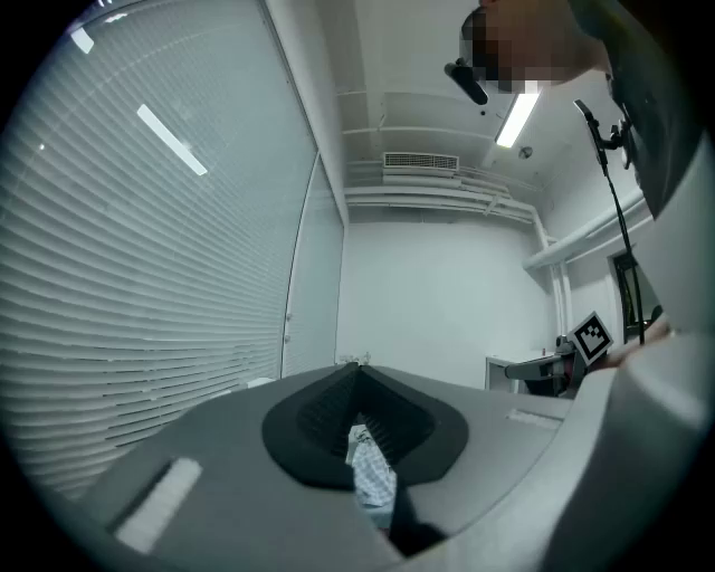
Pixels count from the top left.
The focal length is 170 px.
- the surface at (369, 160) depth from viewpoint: 2.05 meters.
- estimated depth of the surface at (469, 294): 2.02 meters.
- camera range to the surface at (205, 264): 0.38 meters.
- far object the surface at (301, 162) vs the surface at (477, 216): The surface at (477, 216).
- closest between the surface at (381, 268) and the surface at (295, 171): The surface at (295, 171).
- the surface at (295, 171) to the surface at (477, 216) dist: 2.83 meters.
